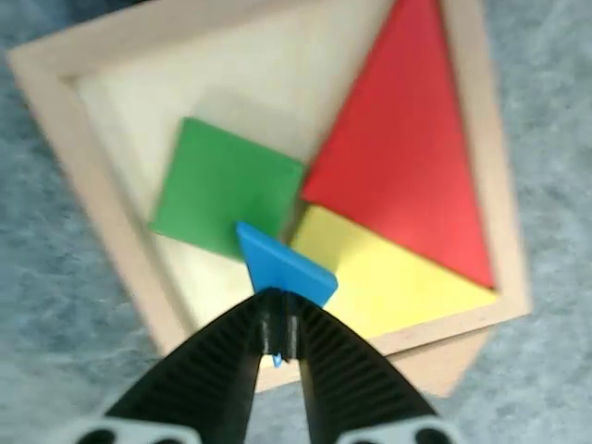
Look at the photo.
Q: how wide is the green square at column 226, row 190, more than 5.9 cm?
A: no
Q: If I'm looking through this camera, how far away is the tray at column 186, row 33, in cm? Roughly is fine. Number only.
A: 11
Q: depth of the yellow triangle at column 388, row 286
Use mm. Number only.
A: 132
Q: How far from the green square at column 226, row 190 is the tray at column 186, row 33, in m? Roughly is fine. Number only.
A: 0.04
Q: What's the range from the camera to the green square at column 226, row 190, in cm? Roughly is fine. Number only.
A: 12
